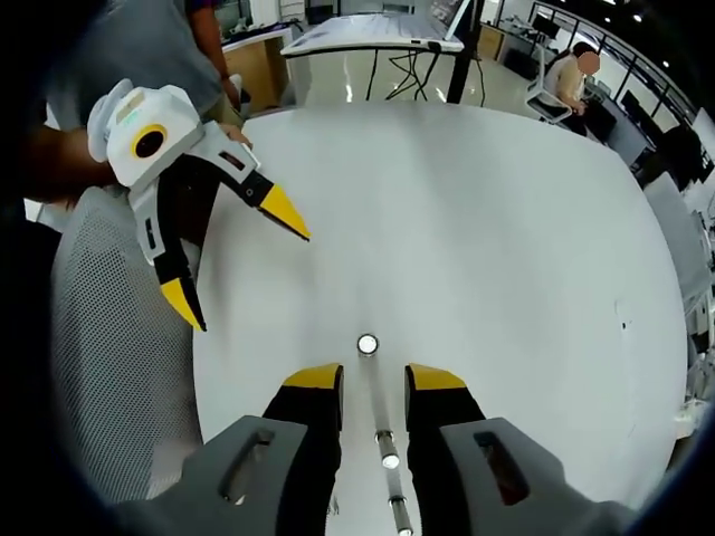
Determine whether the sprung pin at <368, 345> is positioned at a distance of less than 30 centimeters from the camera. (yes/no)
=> Yes
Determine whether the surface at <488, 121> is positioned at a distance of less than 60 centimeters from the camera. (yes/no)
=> Yes
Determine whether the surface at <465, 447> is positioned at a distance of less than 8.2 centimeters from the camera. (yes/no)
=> Yes
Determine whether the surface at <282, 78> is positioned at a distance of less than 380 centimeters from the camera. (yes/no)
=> Yes
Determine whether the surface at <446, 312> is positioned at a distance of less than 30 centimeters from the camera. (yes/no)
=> Yes
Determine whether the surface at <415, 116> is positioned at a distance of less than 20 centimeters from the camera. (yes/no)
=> No
